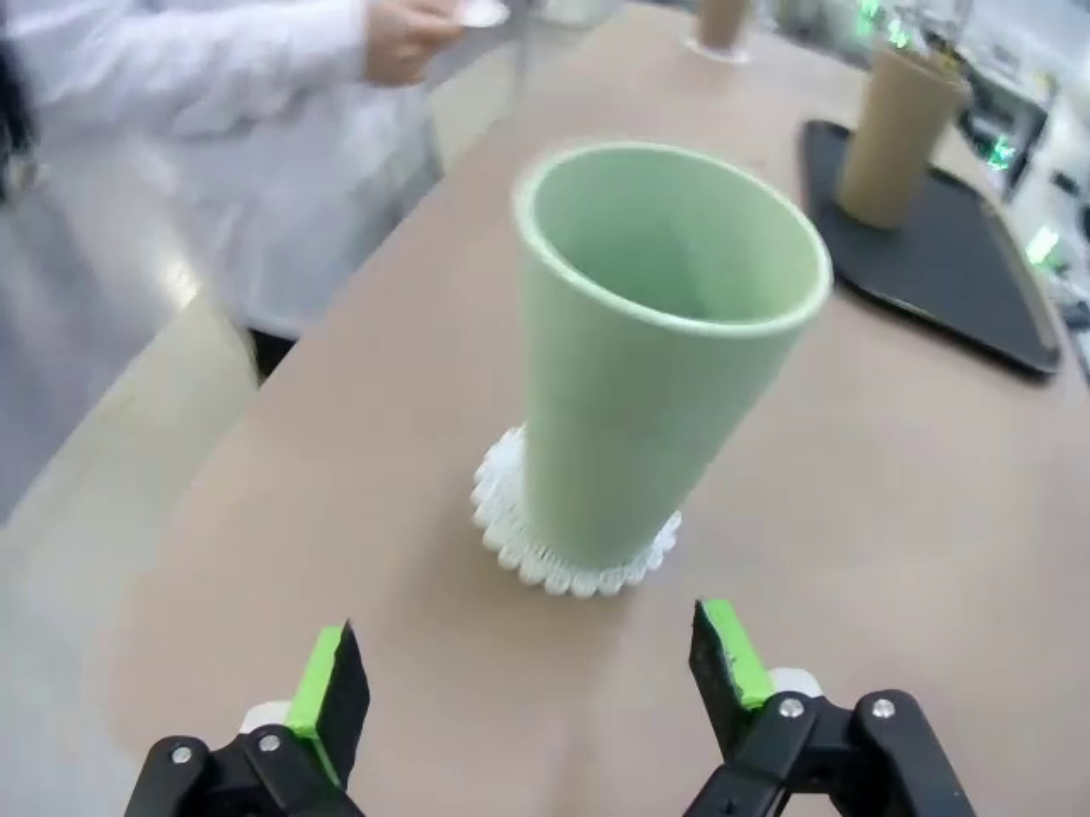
Q: Depth estimate for the mint cup, please. (in meters) Round it. Number only.
A: 0.14
Q: Planning a pinch grasp on the mint cup: how wide is it (meters)? Round it. Number only.
A: 0.07
